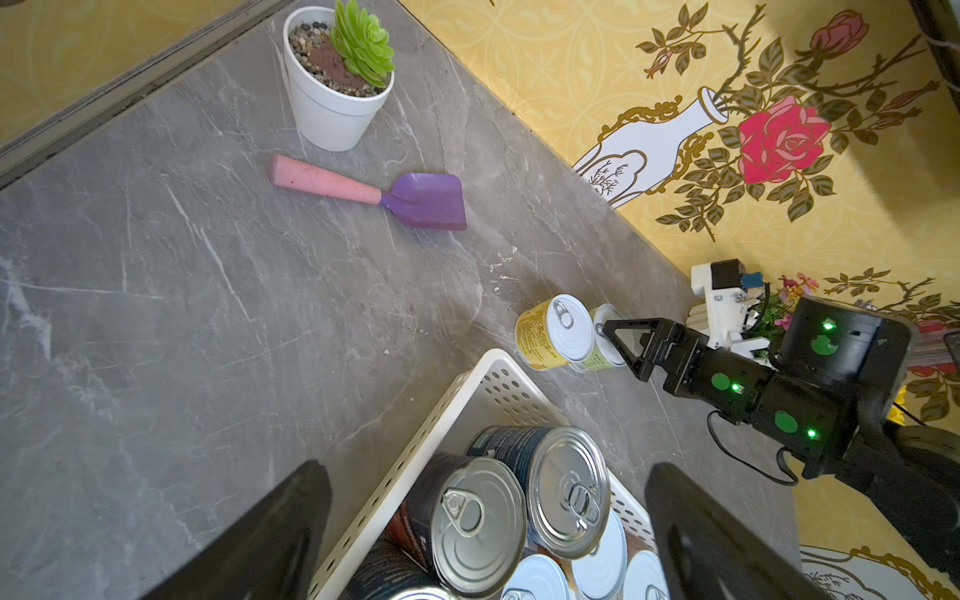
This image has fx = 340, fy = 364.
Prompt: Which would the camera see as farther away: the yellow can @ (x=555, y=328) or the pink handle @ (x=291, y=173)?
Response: yellow can

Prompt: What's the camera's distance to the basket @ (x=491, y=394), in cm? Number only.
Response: 35.2

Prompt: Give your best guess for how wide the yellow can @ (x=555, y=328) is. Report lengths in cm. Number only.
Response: 9.5

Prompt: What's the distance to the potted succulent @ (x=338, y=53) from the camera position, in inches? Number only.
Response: 11.7

